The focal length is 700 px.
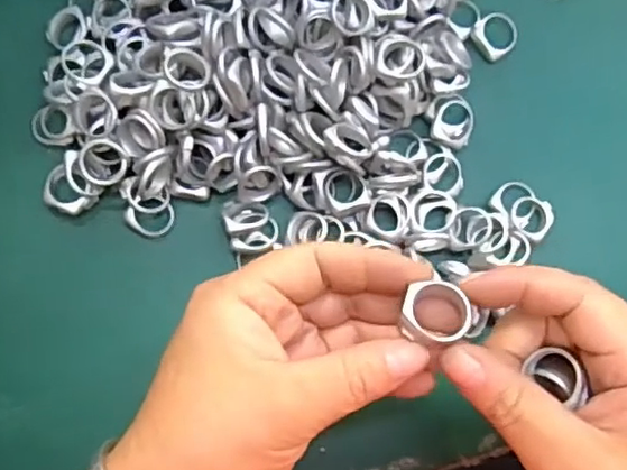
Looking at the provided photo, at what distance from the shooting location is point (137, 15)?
346mm

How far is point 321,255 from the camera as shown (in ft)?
0.807

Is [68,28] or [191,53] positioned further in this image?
[68,28]

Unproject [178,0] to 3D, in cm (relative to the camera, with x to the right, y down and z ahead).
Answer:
(-6.4, -11.1, 34.6)

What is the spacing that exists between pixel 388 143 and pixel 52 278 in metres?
0.171

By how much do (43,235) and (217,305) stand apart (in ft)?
0.452

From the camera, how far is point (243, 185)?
329 millimetres

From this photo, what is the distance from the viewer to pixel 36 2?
354 mm

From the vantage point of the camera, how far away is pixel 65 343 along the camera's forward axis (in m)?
0.328

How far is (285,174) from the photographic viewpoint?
336 millimetres

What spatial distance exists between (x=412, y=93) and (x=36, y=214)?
186 mm

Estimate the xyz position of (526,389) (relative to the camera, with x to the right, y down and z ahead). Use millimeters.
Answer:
(72, 52, 231)

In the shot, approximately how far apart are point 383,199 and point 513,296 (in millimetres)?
108

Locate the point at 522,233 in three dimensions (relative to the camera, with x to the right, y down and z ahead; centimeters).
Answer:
(10.0, 0.0, 33.4)

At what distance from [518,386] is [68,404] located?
20.8 cm

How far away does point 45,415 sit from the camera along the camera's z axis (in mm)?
321

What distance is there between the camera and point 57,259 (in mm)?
333

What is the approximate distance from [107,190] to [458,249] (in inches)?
6.68

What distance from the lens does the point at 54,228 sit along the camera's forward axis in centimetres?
33.4

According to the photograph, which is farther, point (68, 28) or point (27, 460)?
point (68, 28)
